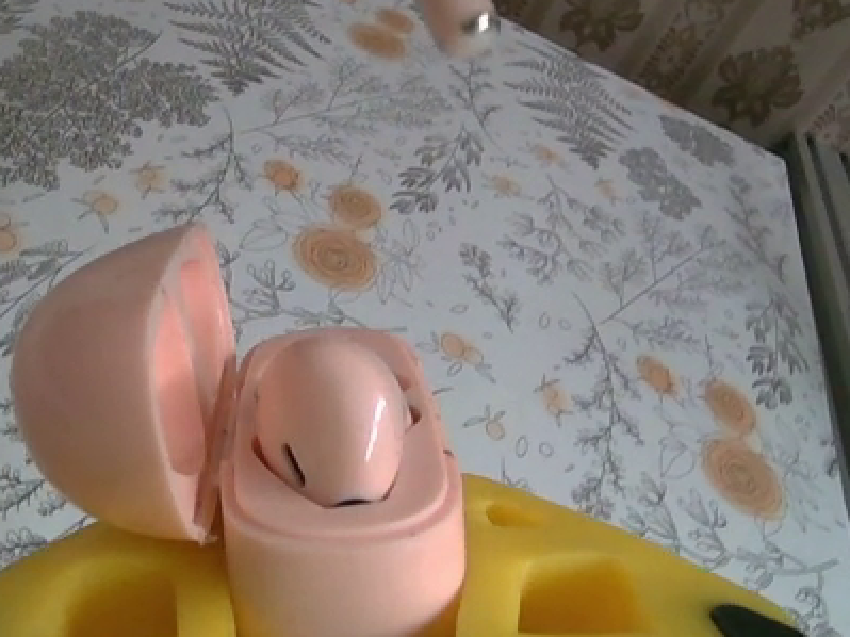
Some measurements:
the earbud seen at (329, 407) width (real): 0.5 inches
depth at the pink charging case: 2.4 inches
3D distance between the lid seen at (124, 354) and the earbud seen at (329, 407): 0.6 inches
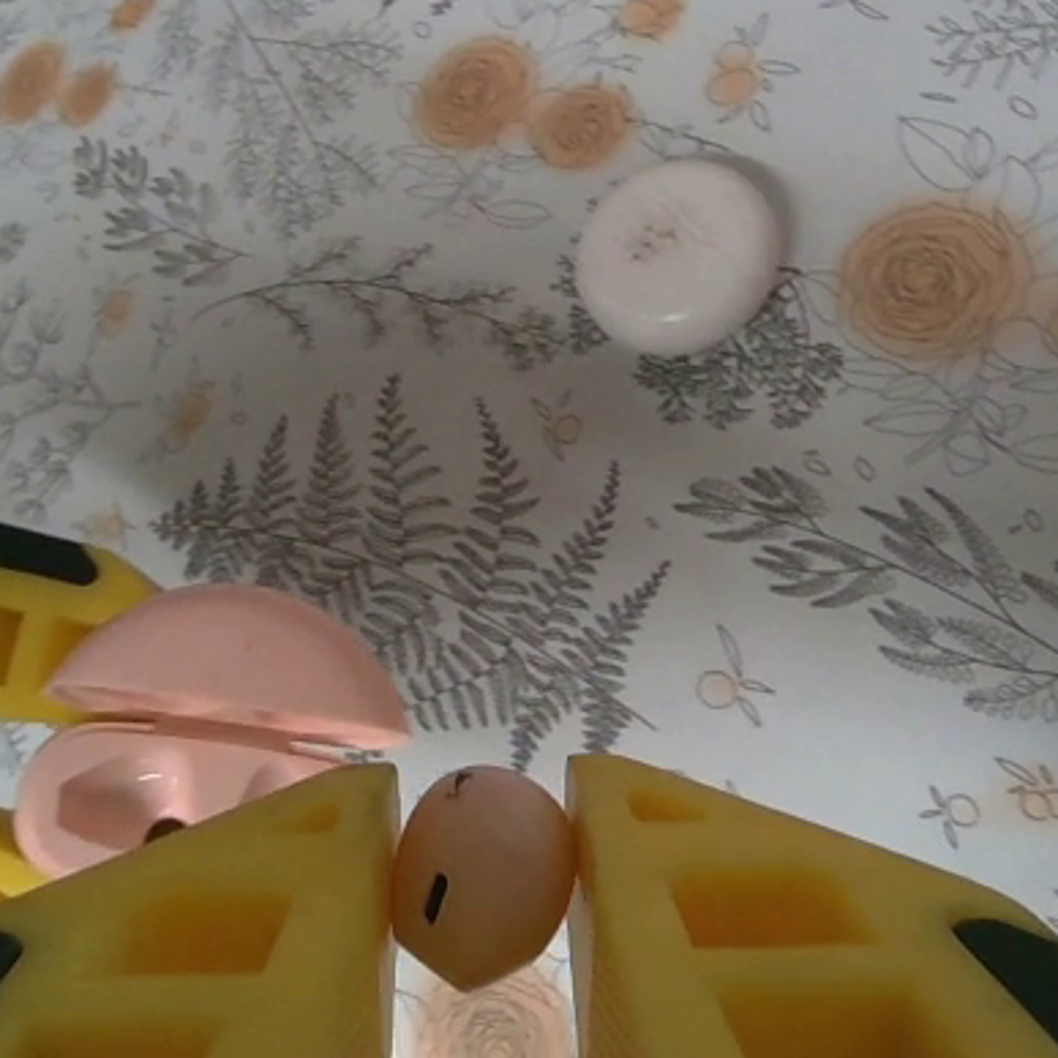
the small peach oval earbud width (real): 0.5 inches
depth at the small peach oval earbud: 3.2 inches
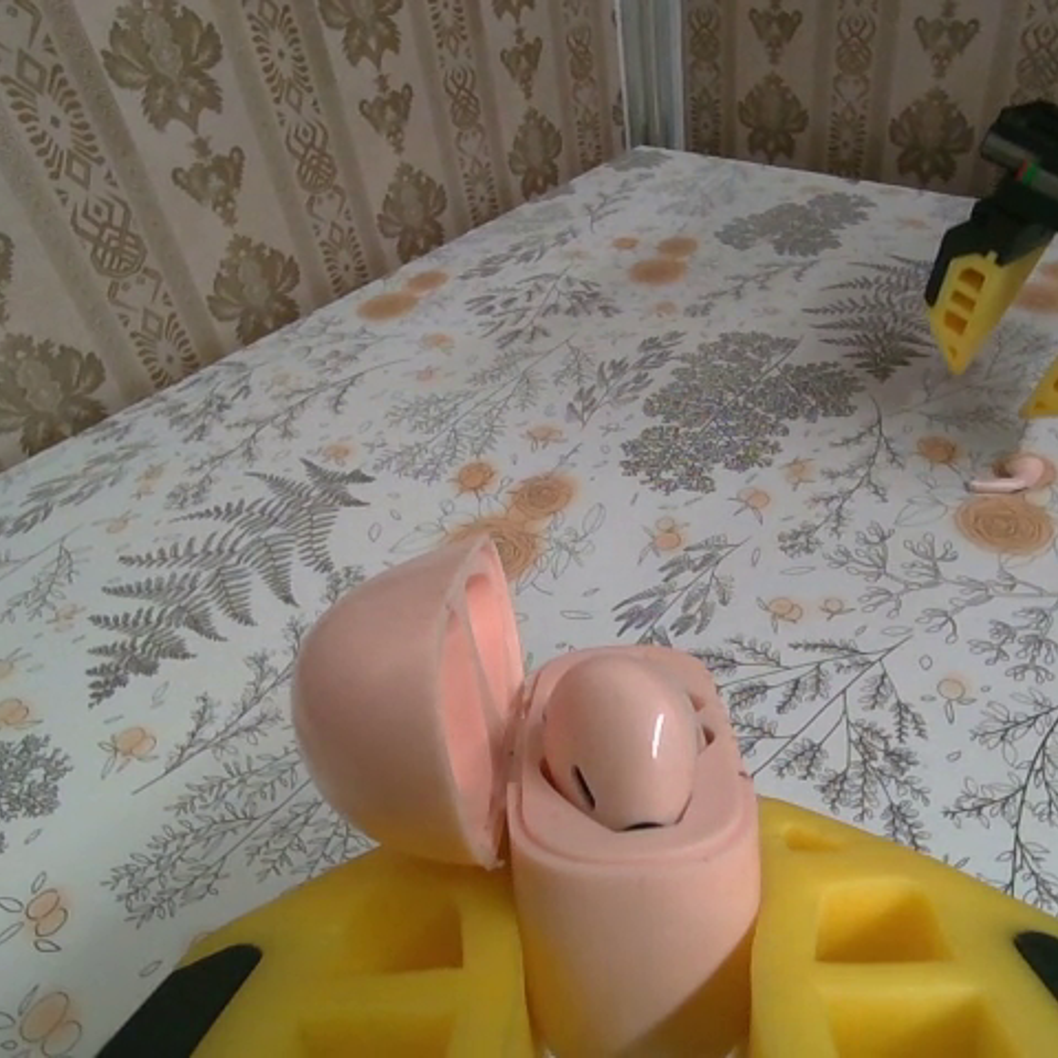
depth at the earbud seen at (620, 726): 2.6 inches
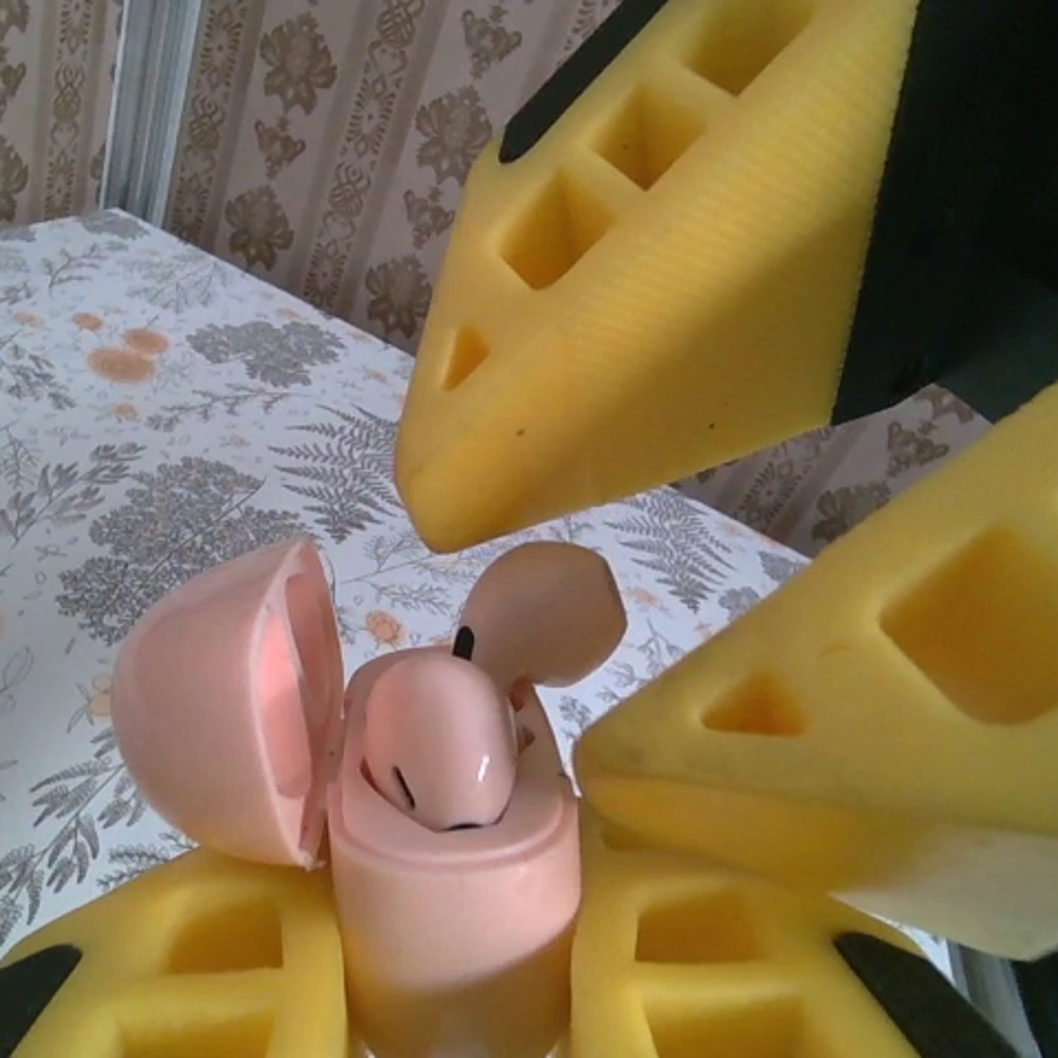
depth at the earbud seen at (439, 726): 2.6 inches
